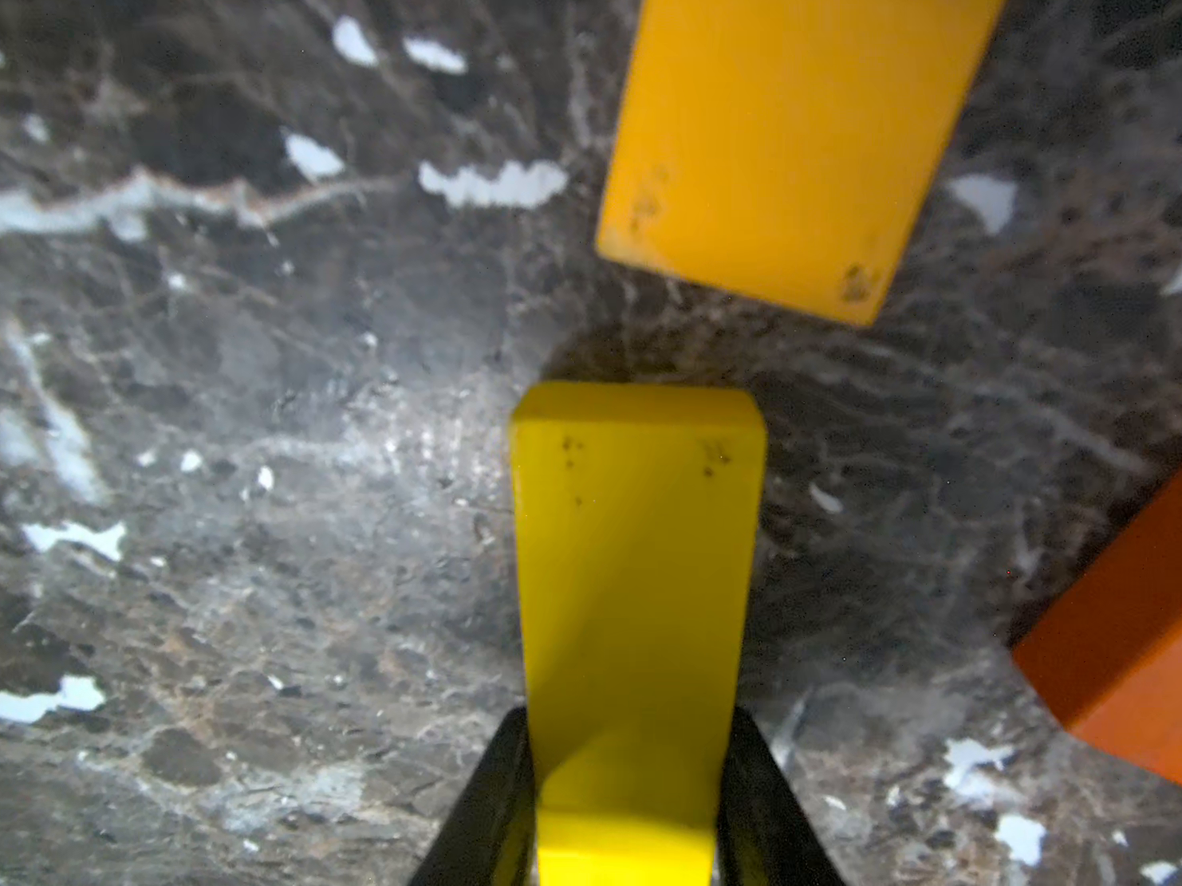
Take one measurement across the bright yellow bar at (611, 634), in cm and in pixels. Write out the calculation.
True size ≈ 2.9 cm
Endpoints: (523, 634), (741, 634)
Apparent size = 741 − 523 = 218 px
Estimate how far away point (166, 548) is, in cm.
9.0
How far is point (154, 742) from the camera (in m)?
0.11
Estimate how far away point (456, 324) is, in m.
0.07
